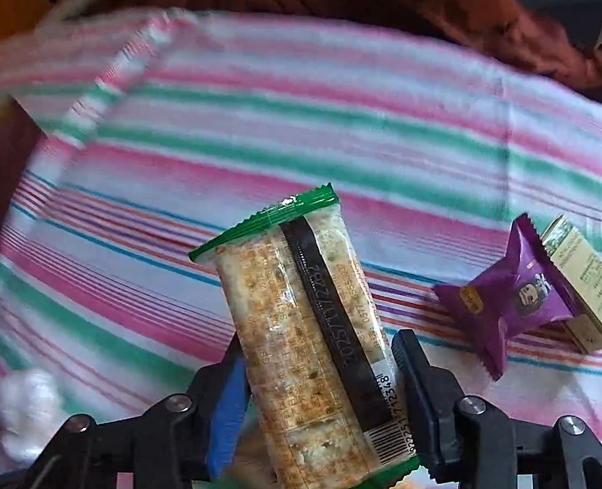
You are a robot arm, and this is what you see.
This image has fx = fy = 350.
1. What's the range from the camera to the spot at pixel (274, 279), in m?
0.116 m
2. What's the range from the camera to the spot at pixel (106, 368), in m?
0.165 m
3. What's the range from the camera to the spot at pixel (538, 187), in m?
0.187 m
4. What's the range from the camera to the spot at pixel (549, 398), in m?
0.137 m
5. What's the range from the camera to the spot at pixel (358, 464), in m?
0.091 m
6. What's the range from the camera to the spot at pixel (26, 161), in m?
0.237 m
